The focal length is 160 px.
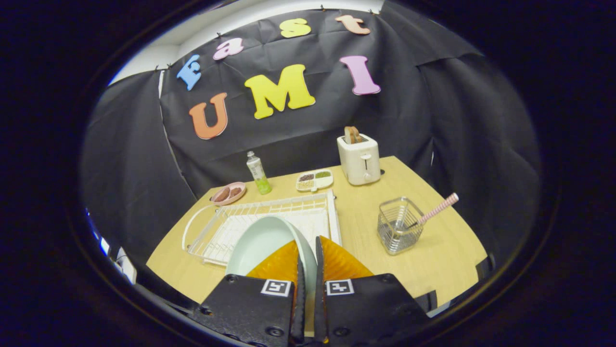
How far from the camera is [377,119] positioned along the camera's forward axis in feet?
2.491

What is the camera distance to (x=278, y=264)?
9.4 centimetres

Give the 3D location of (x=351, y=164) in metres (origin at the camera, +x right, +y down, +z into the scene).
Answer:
(0.138, -0.056, 0.545)

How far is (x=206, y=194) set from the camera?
33.51 inches

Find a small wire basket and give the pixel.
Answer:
(397, 227)

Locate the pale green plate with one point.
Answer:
(263, 240)

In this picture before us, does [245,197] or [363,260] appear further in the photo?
[245,197]

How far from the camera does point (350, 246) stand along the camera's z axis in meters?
0.330

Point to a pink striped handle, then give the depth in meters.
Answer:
[438, 208], 0.196 meters

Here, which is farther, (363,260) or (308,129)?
(308,129)

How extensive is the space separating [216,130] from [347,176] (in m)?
0.814

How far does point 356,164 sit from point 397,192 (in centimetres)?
18.4

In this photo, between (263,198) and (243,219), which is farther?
(263,198)

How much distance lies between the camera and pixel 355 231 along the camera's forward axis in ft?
1.232

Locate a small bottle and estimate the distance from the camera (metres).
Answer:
(257, 172), 0.637 metres

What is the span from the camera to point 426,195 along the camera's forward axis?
1.335ft

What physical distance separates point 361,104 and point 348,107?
3.06 inches

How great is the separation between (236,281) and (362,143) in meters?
0.555

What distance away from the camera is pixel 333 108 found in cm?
74.1

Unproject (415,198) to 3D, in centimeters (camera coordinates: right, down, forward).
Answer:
(32.8, 7.7, 41.3)

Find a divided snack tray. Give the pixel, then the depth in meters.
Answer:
[314,180], 0.695 meters

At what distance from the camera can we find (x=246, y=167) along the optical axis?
893 mm

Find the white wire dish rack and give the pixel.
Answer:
[269,210]
